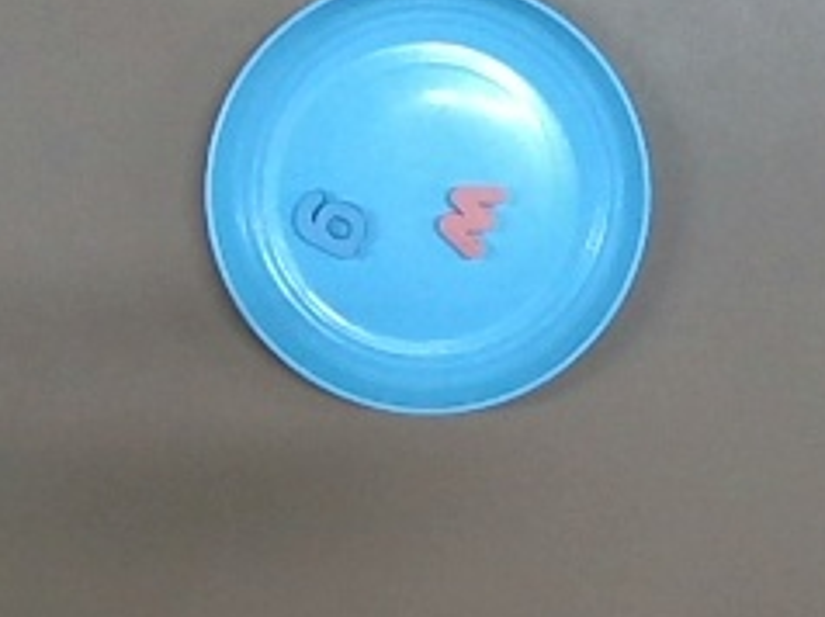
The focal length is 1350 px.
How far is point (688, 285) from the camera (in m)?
0.624
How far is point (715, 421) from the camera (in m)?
0.629
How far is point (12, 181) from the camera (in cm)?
61.7
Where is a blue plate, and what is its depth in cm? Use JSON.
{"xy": [428, 150], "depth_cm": 61.1}
